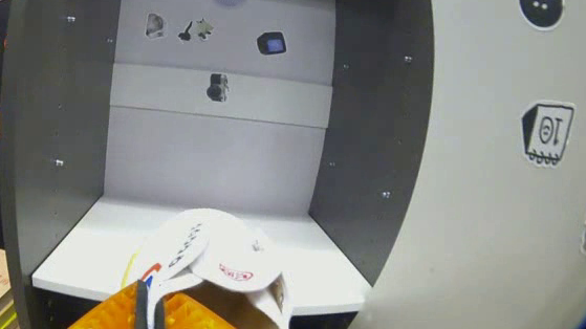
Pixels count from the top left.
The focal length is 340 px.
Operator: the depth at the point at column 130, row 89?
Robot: 458 millimeters
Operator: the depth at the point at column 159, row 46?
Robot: 460 millimeters
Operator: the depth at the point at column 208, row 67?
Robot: 489 millimeters
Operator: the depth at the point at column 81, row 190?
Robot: 358 millimeters
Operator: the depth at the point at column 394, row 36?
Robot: 353 millimeters
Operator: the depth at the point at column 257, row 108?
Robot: 521 millimeters
